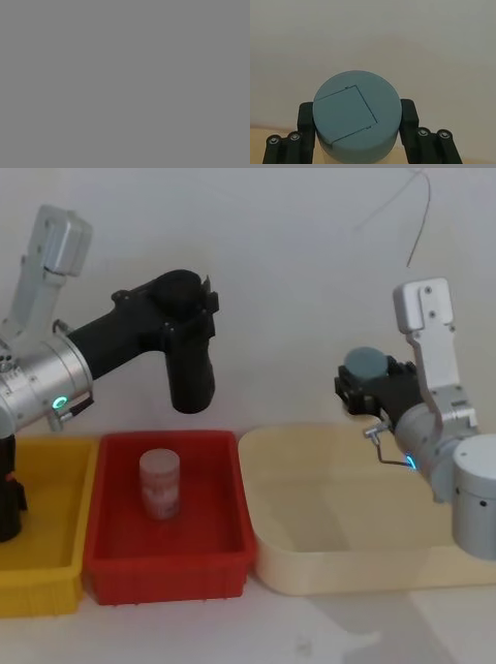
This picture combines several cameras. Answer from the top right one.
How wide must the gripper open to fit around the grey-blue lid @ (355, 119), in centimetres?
4.7

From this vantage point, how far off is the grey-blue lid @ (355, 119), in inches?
6.2

